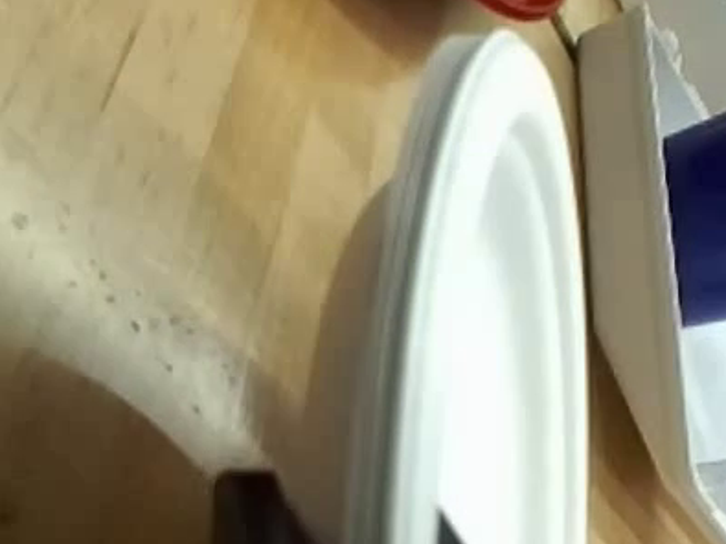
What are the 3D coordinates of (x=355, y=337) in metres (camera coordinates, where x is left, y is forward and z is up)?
(0.001, 0.152, -0.007)

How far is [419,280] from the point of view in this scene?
14.9 cm

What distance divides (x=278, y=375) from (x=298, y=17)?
9.4 cm

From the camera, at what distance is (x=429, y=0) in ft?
1.30

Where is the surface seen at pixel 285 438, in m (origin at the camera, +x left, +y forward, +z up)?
(0.015, 0.260, -0.032)

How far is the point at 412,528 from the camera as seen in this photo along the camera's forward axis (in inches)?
5.47

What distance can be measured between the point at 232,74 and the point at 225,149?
0.02 m

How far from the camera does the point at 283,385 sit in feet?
0.87

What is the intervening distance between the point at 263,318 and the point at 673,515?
0.24 m

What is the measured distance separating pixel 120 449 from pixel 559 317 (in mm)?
82

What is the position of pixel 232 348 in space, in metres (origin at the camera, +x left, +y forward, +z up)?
(0.024, 0.253, -0.014)

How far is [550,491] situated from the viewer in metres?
0.24

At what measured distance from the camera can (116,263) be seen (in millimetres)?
226

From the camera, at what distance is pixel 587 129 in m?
0.50

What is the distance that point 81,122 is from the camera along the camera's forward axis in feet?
0.75

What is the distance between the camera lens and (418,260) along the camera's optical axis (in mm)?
150
